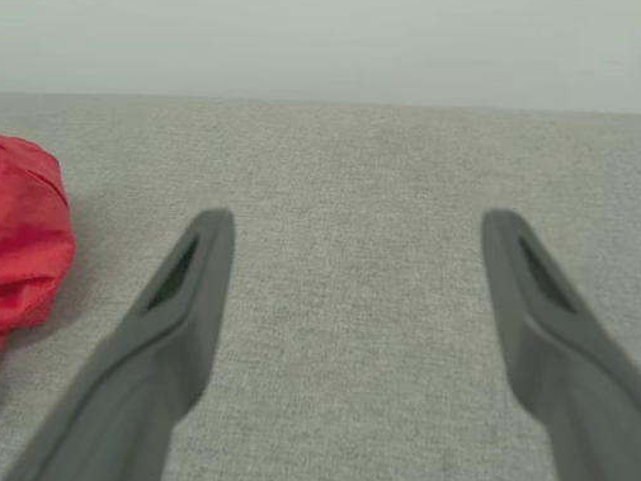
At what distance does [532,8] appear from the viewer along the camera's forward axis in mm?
559

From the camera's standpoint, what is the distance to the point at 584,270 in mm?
296

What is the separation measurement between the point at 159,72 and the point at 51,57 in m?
0.129

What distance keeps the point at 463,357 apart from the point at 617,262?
102 millimetres

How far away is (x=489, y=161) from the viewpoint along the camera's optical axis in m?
0.378

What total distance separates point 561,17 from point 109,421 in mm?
594

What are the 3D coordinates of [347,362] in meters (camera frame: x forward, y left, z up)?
(0.263, -0.011, -0.050)

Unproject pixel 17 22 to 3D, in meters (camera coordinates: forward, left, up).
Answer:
(0.679, 0.336, 0.243)

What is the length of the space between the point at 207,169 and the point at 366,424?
0.670ft

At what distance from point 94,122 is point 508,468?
374 millimetres

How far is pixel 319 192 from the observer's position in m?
0.359

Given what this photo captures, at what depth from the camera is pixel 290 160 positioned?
0.391m

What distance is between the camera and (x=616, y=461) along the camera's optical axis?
0.066 m

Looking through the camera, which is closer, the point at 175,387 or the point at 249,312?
the point at 175,387

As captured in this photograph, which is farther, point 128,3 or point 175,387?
point 128,3

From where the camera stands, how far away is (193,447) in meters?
0.240

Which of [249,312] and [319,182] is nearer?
[249,312]

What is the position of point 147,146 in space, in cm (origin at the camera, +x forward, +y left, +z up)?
(41.8, 11.6, 6.4)

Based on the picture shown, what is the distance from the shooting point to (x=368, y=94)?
0.648m

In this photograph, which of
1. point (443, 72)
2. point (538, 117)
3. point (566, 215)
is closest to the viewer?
point (566, 215)

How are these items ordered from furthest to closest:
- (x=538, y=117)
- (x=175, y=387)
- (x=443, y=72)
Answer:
(x=443, y=72), (x=538, y=117), (x=175, y=387)

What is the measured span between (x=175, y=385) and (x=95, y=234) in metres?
0.278

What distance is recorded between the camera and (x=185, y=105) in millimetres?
480
